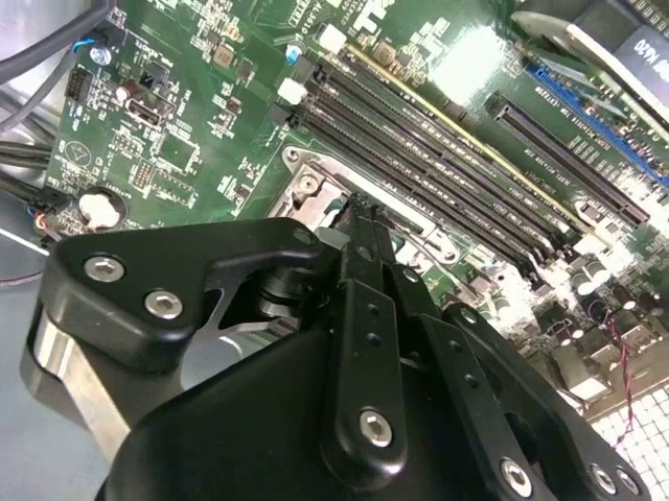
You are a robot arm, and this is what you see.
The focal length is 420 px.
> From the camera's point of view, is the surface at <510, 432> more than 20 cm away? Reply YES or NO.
NO
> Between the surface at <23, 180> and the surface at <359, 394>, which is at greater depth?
the surface at <23, 180>
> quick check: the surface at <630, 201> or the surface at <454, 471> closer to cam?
the surface at <454, 471>
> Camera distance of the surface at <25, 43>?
18.2 cm
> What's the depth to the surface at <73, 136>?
19.0 cm
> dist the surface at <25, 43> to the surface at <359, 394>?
21.4 cm
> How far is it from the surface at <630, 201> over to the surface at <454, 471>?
16.7 cm
